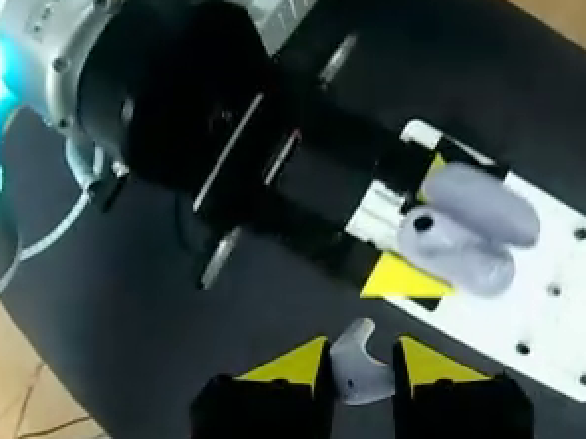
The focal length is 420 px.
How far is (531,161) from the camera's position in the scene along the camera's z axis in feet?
1.165

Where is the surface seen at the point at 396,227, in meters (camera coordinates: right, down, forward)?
(0.092, 0.007, 0.371)

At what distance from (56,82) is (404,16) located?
36.5 cm

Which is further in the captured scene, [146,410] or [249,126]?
[146,410]

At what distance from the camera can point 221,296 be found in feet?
1.334

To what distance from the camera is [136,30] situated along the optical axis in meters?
0.111

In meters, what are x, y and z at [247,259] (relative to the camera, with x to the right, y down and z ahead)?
(-0.045, 0.038, 0.406)

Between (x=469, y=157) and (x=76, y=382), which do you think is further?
(x=76, y=382)

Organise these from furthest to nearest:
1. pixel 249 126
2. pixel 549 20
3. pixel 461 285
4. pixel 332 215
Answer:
pixel 549 20
pixel 332 215
pixel 249 126
pixel 461 285

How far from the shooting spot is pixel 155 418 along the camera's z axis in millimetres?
409

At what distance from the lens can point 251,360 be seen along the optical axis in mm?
392

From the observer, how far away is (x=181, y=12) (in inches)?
4.43

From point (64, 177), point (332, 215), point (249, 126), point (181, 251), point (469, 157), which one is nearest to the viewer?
point (249, 126)

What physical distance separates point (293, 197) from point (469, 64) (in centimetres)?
22.5

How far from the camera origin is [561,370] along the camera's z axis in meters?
0.319

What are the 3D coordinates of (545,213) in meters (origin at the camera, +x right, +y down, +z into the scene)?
(0.232, -0.003, 0.341)

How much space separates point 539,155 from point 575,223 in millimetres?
76

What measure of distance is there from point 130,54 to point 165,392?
38.7 cm

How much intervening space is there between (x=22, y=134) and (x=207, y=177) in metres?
0.501

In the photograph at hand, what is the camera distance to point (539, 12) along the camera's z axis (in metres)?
1.092

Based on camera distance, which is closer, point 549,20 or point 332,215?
point 332,215

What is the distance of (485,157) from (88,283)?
17.66 inches

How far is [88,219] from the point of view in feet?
1.488
